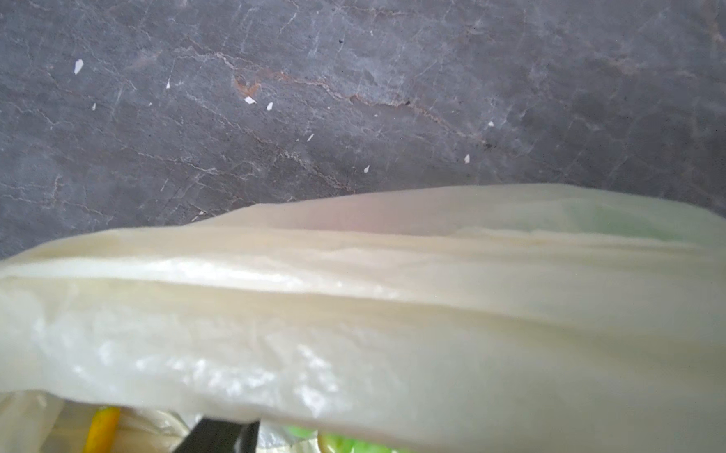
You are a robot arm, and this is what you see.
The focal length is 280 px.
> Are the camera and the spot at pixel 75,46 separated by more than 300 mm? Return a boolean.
false
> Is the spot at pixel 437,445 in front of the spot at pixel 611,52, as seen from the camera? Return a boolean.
true
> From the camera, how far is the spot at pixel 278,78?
173 mm
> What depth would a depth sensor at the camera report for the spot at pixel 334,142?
167 mm
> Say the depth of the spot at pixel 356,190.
163 mm
